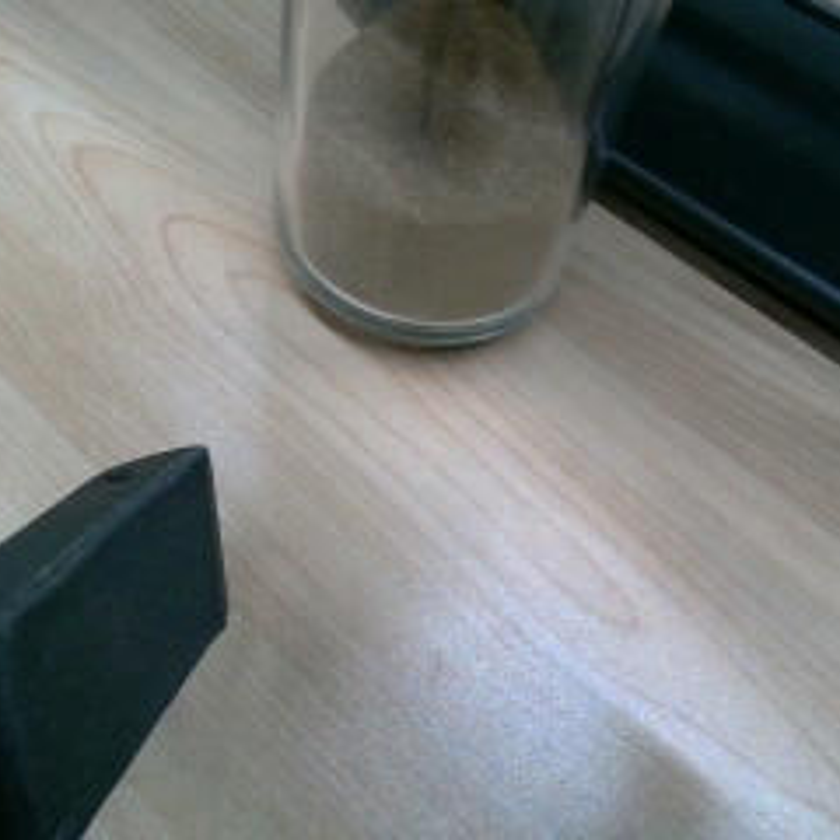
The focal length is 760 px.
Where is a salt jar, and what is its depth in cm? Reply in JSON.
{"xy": [442, 92], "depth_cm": 11.2}
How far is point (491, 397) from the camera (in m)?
0.151
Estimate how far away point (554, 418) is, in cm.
15.2
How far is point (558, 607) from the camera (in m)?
0.125
